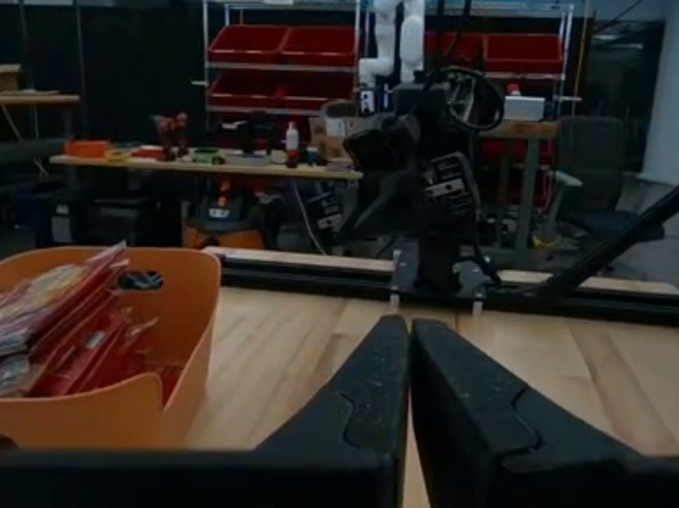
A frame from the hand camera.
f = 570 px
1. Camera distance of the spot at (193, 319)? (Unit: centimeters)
55.2 cm
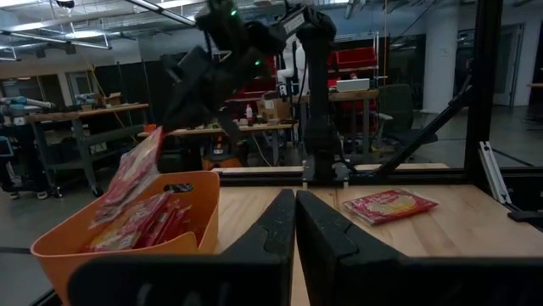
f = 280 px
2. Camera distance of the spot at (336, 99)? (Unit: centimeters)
234.5 cm
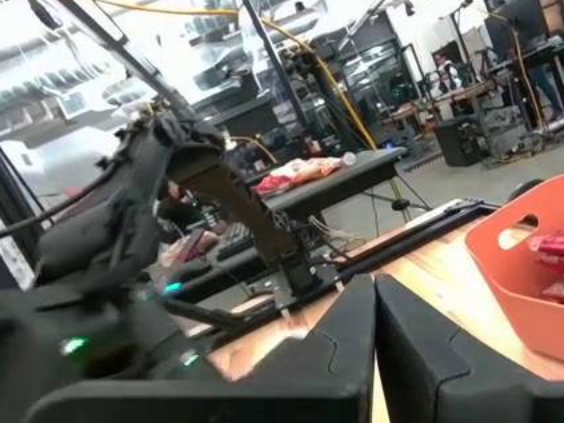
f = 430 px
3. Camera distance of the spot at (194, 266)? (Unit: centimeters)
112.6 cm
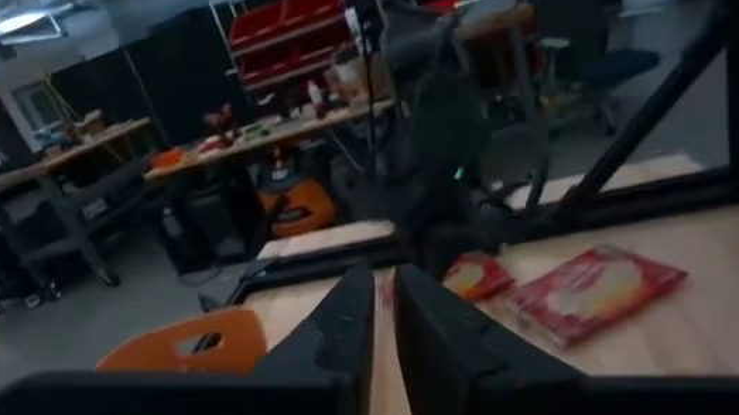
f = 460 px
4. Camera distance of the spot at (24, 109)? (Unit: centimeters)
428.4 cm
